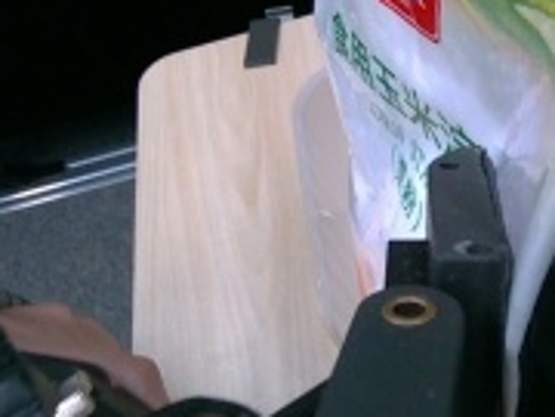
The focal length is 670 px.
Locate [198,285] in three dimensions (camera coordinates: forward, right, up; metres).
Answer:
(0.372, -0.039, -0.039)

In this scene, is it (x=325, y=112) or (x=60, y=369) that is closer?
(x=60, y=369)

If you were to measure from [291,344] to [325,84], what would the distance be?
12.6cm

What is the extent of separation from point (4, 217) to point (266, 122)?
1.07 m

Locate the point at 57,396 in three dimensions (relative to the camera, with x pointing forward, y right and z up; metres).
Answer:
(0.180, -0.051, -0.045)

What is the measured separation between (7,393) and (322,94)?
0.574ft

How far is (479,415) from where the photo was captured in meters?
0.08

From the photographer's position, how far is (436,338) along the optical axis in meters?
0.07

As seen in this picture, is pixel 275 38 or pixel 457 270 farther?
pixel 275 38

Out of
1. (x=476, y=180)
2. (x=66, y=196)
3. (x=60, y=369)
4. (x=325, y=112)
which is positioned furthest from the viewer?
(x=66, y=196)

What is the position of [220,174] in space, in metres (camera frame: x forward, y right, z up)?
(0.411, -0.032, 0.021)

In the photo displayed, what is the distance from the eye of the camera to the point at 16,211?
1.37 meters

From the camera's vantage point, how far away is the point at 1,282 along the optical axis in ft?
4.22

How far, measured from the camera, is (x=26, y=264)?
129.5 cm

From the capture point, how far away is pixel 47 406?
178mm

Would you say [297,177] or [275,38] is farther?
[275,38]

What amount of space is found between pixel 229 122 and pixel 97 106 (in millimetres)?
779

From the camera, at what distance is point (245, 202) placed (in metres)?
0.39

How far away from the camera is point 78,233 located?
4.260 ft

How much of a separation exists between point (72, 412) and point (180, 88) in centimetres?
31.3

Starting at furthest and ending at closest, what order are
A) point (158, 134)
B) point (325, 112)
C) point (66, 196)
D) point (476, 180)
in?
point (66, 196)
point (158, 134)
point (325, 112)
point (476, 180)

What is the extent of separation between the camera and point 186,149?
1.409 ft

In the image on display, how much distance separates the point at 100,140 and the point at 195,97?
93.7cm
